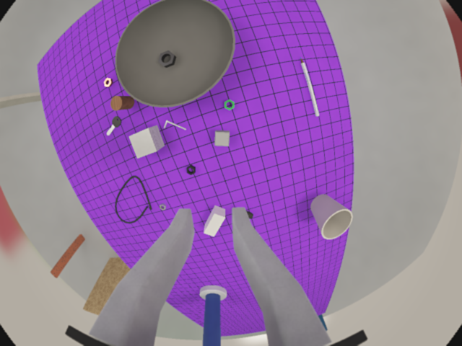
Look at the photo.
**Is the cube at (146,141) right of the gripper or left of it?**
Confirmed: left.

**my fingertips and the nut at (190,172): how far apart? In inches, please.**
8.1 inches, roughly.

**I'm teleoperating. How do I nudge the gripper in its own frame to get to the nut at (230,101)? In inches, please.**
The fingertips need to go 0.9 inches right, 3.6 inches up and 7.4 inches forward.

